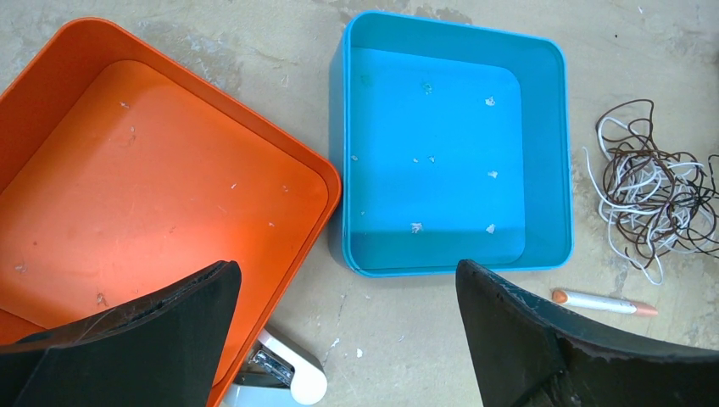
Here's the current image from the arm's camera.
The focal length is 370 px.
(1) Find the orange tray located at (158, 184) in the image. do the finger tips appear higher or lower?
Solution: lower
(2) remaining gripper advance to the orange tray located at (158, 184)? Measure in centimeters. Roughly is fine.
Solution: roughly 10 cm
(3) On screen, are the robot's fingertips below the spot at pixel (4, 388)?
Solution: no
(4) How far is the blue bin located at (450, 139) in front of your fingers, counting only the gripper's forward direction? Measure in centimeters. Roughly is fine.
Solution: roughly 18 cm
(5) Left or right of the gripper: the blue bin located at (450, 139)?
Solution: right
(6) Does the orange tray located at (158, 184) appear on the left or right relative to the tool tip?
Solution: left
